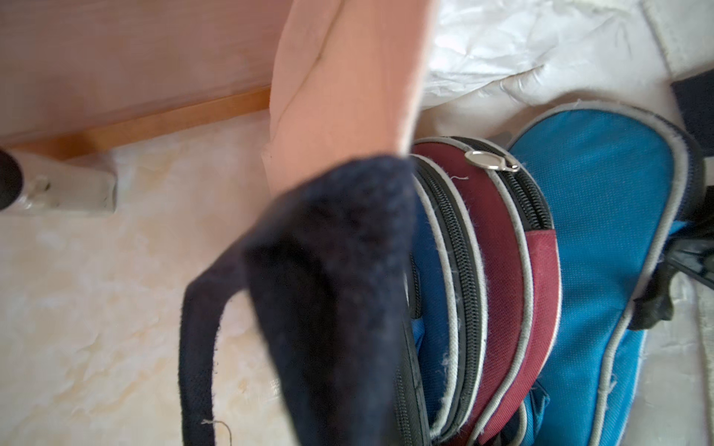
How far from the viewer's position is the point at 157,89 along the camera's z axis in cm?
26.5

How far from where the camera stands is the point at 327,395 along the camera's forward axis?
66 millimetres

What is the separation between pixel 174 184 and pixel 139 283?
4.09 inches

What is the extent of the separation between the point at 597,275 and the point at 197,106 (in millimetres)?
346

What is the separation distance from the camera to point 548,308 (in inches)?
4.77

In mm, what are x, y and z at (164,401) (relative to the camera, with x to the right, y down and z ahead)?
(-201, 182, 265)

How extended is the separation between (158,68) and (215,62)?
57 millimetres

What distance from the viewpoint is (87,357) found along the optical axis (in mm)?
253

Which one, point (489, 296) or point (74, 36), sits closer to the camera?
point (489, 296)

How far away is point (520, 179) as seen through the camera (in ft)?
0.438

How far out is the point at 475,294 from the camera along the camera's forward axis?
116 millimetres

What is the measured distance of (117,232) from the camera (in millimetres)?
259

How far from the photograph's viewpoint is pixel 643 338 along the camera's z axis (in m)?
0.147

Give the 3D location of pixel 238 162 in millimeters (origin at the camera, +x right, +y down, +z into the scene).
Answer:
(-129, -59, 282)

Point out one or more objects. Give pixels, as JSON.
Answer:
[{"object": "navy fabric strap", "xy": [339, 270]}]

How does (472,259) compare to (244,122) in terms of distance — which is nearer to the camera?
(472,259)

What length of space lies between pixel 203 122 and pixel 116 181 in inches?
4.23

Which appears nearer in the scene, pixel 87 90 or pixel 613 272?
pixel 613 272
